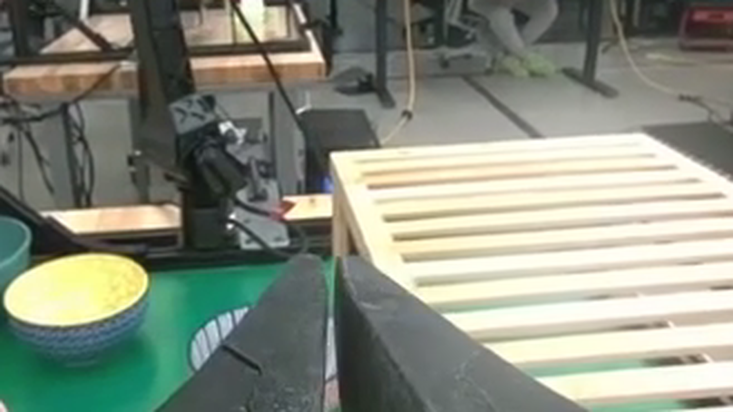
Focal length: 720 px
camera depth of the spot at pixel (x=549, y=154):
56 centimetres
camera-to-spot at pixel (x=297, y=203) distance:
89 centimetres
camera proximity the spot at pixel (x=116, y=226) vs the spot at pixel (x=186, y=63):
the spot at pixel (x=186, y=63)
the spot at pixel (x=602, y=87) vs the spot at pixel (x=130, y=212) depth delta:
361 centimetres
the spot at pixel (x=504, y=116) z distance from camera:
406 centimetres
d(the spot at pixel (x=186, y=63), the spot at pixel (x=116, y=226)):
26 centimetres
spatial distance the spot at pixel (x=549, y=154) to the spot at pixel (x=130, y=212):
54 centimetres
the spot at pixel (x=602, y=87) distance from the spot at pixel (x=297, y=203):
396 centimetres
